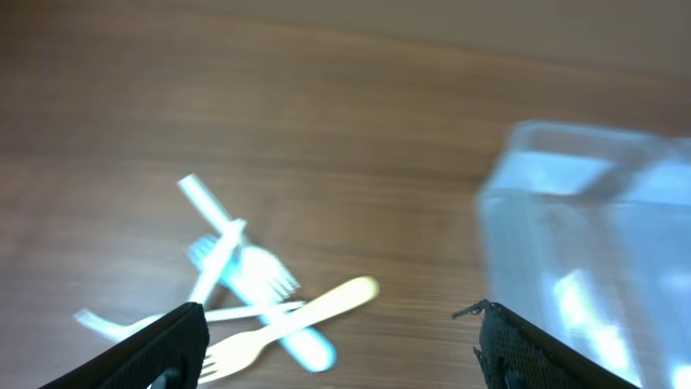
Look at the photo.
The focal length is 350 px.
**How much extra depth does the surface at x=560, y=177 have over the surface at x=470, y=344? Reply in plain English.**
About 2.1 in further away.

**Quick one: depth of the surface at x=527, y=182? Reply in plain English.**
Maybe 14.0 in.

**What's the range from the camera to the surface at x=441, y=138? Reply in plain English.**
Close to 15.9 in.

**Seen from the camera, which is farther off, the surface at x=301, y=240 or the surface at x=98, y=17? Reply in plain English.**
The surface at x=98, y=17, by depth.

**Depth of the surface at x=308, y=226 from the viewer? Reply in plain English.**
That's 13.1 in.

